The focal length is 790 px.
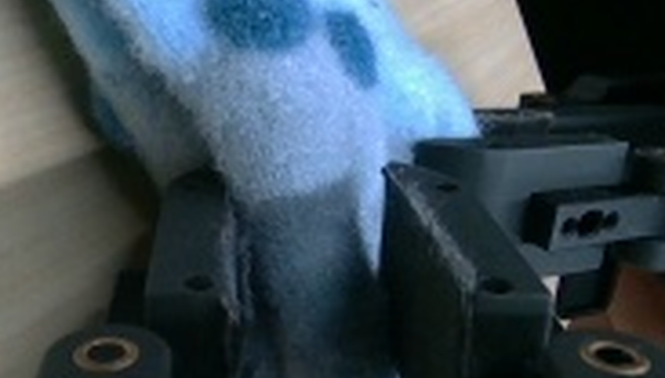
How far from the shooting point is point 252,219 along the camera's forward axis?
0.083m

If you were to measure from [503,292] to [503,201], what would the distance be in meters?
0.065

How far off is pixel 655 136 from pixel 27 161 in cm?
13.8

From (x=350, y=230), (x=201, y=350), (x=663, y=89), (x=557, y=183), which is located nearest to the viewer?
(x=201, y=350)

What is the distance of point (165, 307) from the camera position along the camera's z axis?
6.5 centimetres

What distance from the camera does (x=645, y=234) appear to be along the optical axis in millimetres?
145

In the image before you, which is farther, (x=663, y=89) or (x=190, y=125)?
(x=663, y=89)

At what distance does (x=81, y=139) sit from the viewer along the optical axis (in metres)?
0.107

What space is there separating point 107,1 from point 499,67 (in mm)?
270

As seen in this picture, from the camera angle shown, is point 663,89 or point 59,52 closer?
point 59,52

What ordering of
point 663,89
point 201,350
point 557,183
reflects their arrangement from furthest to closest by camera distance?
point 663,89 → point 557,183 → point 201,350

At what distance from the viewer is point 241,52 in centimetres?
8.2

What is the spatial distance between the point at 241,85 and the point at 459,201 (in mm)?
26

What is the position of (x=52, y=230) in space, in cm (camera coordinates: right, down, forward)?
(-3.6, 0.5, 9.8)

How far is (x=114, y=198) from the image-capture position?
4.25 inches

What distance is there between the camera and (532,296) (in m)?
0.066

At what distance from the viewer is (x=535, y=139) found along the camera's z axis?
140mm

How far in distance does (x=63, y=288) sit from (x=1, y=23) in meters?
0.035

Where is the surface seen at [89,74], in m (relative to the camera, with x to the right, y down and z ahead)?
(-0.035, -0.017, 0.110)

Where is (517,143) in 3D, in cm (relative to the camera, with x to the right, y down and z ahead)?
(3.1, -0.8, 13.7)

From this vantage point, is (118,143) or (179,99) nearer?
(179,99)

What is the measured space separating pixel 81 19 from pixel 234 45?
2.0 cm

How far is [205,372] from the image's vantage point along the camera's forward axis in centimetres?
6.7
